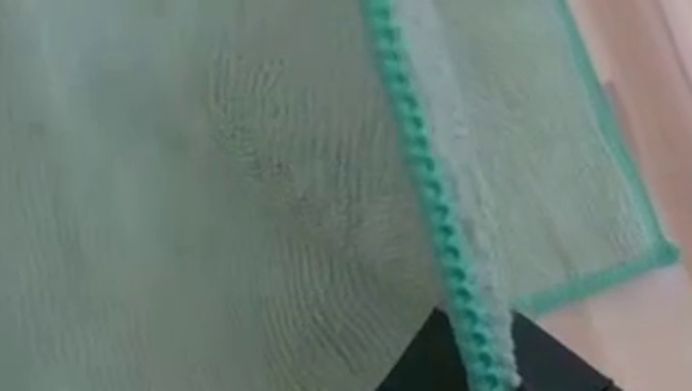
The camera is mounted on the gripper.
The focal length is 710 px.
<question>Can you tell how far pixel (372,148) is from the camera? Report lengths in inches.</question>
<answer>6.8 inches</answer>
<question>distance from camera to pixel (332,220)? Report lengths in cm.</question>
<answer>16.9 centimeters</answer>
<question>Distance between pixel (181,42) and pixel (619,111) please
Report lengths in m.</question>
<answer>0.140 meters</answer>
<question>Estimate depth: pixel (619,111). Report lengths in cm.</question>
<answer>22.7 centimeters</answer>
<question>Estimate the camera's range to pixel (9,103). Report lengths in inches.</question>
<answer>6.4 inches</answer>
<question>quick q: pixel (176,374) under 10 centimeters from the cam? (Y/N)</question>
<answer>N</answer>
